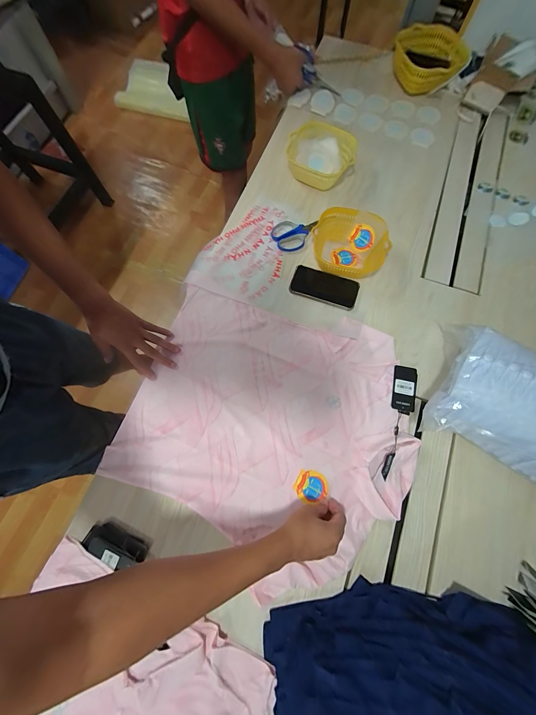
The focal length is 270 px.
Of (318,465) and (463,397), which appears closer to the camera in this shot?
(463,397)

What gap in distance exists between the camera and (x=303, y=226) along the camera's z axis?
0.710 meters

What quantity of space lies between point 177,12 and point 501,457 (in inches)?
53.73

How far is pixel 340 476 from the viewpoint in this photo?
1.774 feet

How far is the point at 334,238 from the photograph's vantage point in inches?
27.53

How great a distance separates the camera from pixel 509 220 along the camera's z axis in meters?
0.718

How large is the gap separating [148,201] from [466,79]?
162.8cm

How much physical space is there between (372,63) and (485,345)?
1.105 metres

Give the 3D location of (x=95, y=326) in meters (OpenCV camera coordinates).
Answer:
(-0.331, -0.059, 0.512)

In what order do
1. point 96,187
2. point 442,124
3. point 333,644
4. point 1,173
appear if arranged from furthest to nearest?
point 96,187 → point 442,124 → point 333,644 → point 1,173

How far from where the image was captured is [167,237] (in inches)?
62.19

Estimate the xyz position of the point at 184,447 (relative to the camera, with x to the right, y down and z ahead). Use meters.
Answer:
(-0.172, 0.185, 0.549)

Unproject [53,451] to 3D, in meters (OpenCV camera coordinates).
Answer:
(-0.415, 0.183, 0.515)

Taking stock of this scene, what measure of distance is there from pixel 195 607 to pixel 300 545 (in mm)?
168

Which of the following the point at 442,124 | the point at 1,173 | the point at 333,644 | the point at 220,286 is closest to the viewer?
the point at 1,173

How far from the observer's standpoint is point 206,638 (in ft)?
1.476

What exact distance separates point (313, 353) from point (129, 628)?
50.5 cm

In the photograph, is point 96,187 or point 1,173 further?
point 96,187

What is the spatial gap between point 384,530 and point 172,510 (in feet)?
1.365

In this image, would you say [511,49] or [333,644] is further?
[511,49]

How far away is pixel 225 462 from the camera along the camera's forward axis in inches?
21.43

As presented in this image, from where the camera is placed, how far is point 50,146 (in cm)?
170.3

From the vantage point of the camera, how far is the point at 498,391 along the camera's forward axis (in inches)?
17.92
